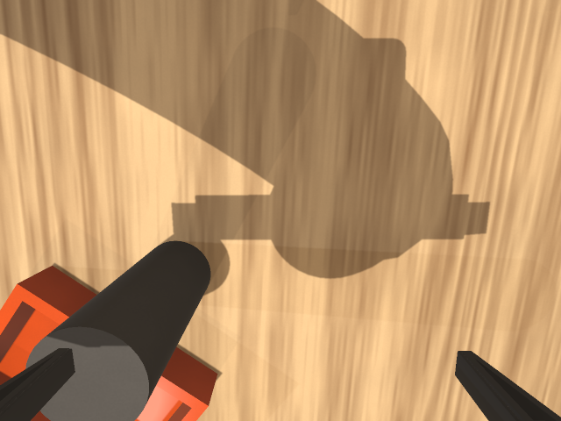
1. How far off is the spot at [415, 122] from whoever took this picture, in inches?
approximately 6.7 inches
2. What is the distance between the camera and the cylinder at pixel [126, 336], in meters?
approximately 0.101 meters
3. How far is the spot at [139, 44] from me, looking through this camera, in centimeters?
approximately 16.5 centimeters
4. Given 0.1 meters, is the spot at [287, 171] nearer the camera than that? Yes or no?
no
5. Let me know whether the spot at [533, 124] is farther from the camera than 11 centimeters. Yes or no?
yes
